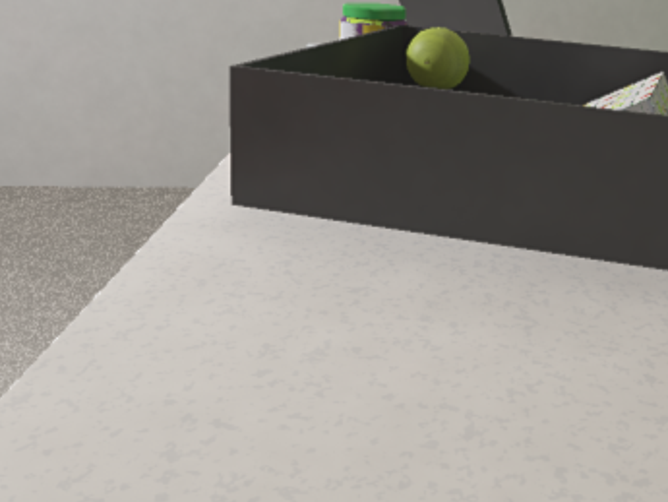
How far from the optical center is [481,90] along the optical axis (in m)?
1.067

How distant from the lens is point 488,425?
455mm

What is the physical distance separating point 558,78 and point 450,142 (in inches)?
15.54

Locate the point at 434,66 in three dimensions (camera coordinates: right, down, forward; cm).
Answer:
(11.0, -20.5, 96.9)

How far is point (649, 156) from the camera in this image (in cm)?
62.5

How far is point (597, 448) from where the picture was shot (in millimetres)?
431

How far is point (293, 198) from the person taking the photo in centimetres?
76.4

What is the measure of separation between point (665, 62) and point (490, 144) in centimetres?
40.9

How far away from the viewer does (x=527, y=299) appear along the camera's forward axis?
601 millimetres

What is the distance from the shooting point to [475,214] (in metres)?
0.700

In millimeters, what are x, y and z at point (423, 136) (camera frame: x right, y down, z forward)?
(70, -91, 697)

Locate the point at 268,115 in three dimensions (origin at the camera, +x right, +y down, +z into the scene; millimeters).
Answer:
(-53, -113, 748)

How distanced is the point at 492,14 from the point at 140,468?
937 mm

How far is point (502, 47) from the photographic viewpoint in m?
1.038

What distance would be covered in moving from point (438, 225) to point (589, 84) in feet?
1.325

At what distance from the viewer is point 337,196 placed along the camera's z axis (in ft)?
2.447
